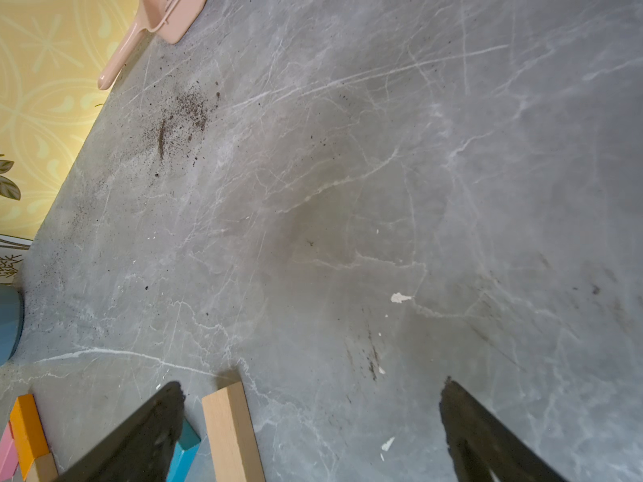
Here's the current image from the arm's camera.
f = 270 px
(1) From where the camera sits, does the surface at (148, 35) lie nearer than the surface at (603, 176)?
Options: No | Yes
Solution: No
(2) Along the viewing direction, how far away is the surface at (289, 258)?
Options: 0.109 m | 0.180 m
Solution: 0.180 m
(3) Is the camera closer to the surface at (62, 219) than to the surface at (228, 333)?
Options: Yes | No
Solution: No
(4) need distance the surface at (148, 35) to the surface at (289, 258)
Options: 0.156 m | 0.337 m | 0.073 m
Solution: 0.337 m
(5) Find the real distance, not the image one, between the surface at (576, 243) and the surface at (62, 219).
Options: 0.535 m | 0.926 m
Solution: 0.535 m
(6) From the surface at (416, 459), how far is the surface at (228, 333)?
Options: 0.291 m | 0.633 m | 0.134 m
Solution: 0.134 m
(7) What is the distance between the camera and the surface at (576, 243)?
Options: 0.119 m | 0.195 m
Solution: 0.119 m
